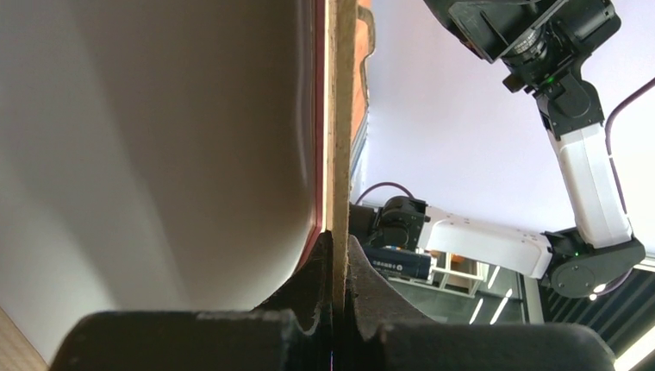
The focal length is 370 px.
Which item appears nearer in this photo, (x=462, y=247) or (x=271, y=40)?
(x=271, y=40)

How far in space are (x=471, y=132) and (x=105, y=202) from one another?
78.6cm

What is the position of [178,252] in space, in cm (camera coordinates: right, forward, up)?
(-8.3, 21.0, -3.7)

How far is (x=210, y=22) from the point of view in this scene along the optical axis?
0.20 m

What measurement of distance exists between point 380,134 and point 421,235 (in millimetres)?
357

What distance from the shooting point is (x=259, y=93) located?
0.28m

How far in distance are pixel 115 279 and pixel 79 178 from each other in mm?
51

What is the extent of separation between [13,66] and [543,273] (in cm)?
60.9

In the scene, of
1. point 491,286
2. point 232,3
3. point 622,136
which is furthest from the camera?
point 491,286

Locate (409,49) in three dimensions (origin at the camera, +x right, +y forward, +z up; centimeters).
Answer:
(16.3, 73.6, 26.8)

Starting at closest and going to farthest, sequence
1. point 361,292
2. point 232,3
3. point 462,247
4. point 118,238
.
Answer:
1. point 361,292
2. point 118,238
3. point 232,3
4. point 462,247

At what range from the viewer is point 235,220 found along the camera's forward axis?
0.888 feet

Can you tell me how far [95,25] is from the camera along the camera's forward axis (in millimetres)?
137

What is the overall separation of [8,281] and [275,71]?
220 millimetres

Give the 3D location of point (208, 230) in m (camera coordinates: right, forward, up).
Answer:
(-0.075, 0.238, -0.029)

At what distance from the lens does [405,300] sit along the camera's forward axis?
0.259ft

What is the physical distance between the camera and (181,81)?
0.622ft

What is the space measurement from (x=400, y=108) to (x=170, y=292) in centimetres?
70.1

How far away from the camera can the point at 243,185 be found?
0.901 feet

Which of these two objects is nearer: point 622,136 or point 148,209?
point 148,209

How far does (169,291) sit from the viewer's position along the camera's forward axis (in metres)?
0.21

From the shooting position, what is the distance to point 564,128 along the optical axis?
464mm
